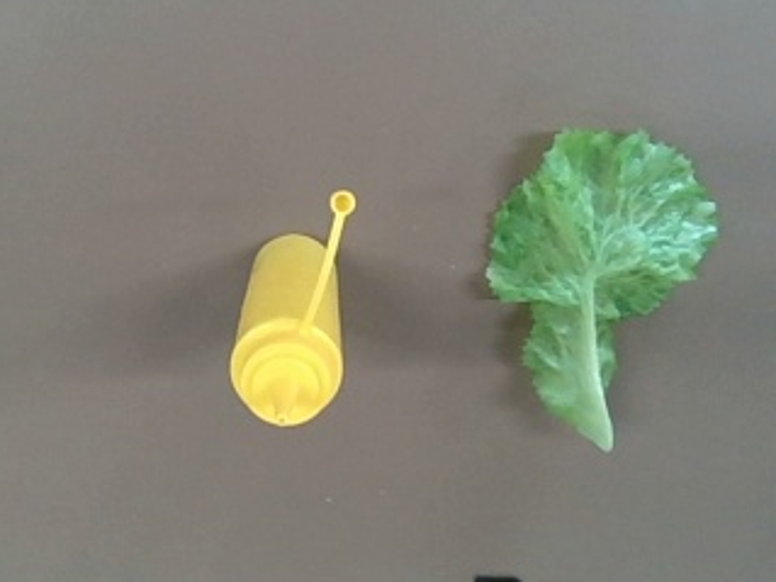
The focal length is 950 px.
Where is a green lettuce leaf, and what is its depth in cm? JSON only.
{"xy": [614, 225], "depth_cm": 50.2}
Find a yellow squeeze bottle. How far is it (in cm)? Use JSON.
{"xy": [285, 366], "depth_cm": 38.8}
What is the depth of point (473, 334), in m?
0.543
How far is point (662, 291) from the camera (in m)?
0.515
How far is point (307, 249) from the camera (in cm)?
50.0
